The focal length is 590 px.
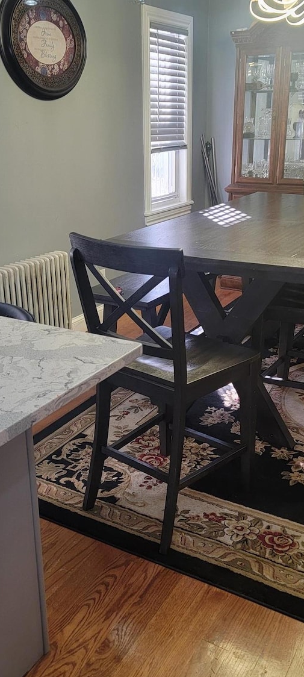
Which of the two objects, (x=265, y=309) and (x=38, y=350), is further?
(x=265, y=309)

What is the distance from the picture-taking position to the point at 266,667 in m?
1.46

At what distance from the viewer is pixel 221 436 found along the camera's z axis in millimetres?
2536

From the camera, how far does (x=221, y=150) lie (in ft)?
16.8

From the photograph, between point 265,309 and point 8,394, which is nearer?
point 8,394

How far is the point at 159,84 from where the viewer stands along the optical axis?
13.9ft

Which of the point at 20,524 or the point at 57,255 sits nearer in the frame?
the point at 20,524

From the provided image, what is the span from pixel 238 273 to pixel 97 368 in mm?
961

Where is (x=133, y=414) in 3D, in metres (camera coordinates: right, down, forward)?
(-0.08, 0.35, 2.74)

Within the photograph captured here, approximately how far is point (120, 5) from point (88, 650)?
3.61m

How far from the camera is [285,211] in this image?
3117 mm

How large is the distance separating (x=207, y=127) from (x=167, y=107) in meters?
0.80

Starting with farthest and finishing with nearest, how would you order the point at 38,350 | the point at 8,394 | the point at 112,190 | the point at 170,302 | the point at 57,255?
1. the point at 112,190
2. the point at 57,255
3. the point at 170,302
4. the point at 38,350
5. the point at 8,394

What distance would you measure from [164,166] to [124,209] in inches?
34.8

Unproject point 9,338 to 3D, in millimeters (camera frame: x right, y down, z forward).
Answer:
(-331, -1, 1360)

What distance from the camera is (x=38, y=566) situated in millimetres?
1381

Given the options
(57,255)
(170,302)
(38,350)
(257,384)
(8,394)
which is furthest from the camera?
(57,255)

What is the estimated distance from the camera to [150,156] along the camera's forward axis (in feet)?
14.1

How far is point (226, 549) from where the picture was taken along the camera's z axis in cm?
185

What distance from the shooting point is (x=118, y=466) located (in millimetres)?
2326

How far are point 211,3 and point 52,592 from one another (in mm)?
4686

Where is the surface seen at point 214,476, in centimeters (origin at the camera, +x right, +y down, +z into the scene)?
(24, 53, 223)

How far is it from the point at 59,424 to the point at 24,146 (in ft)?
4.93
